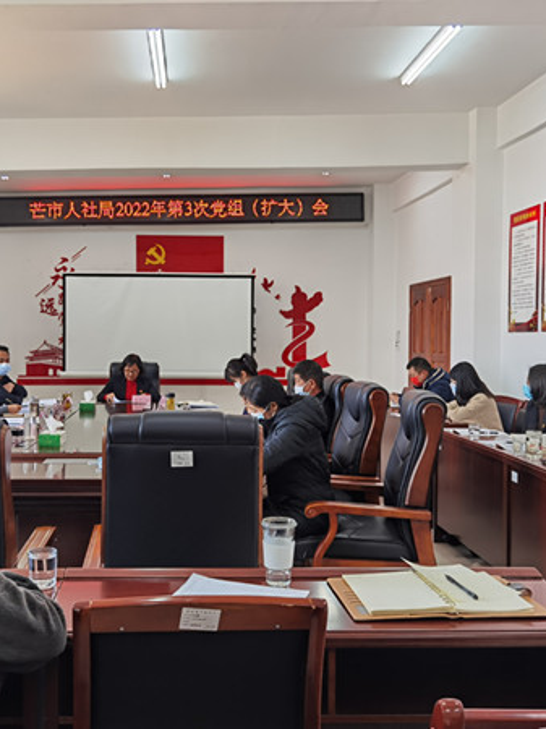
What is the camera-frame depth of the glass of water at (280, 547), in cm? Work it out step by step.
Edge pixels: (278, 516), (278, 586)
Real size parallel to the image plane: about 17.6 cm
Size in the image = 586 - 516 = 70 px
Focal length: about 760 px
Depth = focal length * real size / size in the image = 760 * 17.6 / 70 = 191.1 cm
